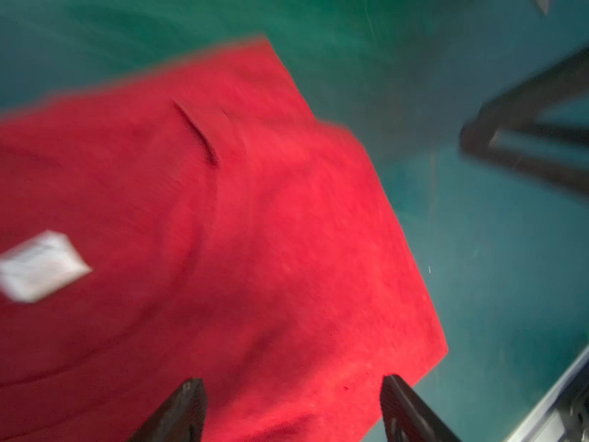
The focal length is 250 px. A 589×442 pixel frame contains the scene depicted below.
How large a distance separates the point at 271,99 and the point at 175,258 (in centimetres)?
10.4

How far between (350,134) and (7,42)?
188 mm

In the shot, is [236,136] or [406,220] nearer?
[236,136]

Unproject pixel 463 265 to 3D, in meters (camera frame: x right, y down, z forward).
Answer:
(0.139, 0.035, 0.202)

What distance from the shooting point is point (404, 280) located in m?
0.171

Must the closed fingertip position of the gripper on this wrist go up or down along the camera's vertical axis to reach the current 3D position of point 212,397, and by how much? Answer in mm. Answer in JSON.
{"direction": "down", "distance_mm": 28}

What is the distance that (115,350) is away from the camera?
0.115 m

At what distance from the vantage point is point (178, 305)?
12.4 cm

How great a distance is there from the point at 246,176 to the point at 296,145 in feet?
0.118

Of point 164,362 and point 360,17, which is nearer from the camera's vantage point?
point 164,362

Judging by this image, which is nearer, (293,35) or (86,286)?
(86,286)

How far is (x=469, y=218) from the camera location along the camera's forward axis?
0.209 meters

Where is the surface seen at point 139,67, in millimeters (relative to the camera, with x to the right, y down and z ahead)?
(-86, -79, 139)

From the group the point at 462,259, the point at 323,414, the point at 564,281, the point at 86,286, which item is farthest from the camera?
the point at 564,281

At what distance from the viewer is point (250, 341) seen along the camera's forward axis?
0.428 ft

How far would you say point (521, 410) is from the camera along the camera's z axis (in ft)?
0.679

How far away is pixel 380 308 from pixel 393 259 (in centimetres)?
3.2

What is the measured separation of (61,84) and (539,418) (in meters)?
0.417

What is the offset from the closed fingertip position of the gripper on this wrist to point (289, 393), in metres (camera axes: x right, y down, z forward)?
(-0.003, 0.034, 0.036)

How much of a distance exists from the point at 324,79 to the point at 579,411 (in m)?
0.354

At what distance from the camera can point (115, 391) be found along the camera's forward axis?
11.3 cm

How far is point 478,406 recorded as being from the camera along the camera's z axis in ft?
0.630

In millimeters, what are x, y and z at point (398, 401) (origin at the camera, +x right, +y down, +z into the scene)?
(31, 51, 72)

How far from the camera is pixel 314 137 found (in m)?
0.157

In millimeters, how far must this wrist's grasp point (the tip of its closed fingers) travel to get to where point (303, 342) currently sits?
46

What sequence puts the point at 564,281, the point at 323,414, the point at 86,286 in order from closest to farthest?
the point at 86,286
the point at 323,414
the point at 564,281

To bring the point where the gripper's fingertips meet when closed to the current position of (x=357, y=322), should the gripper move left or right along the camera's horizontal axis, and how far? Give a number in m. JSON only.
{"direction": "right", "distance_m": 0.038}
